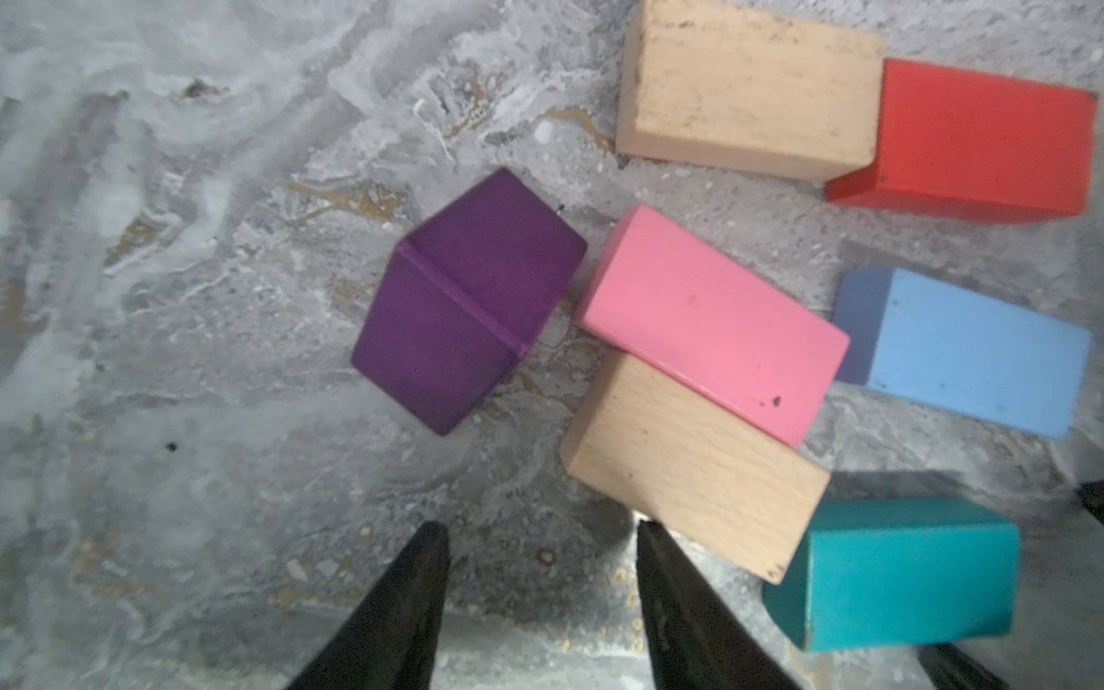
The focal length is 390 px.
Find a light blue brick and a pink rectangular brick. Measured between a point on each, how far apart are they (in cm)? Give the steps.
Light blue brick: pixel (949, 348), depth ~ 9.6 cm
Pink rectangular brick: pixel (673, 300), depth ~ 8.5 cm
Gap in the image plane ~ 7.3 cm
Depth gap = 9.6 - 8.5 = 1.1 cm
Straight-line distance = sqrt(gap in the image plane**2 + depth gap**2) = sqrt(7.3**2 + 1.1**2) = 7.4 cm
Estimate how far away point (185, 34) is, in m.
0.087
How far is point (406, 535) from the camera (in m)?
0.098
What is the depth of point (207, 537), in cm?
9.3
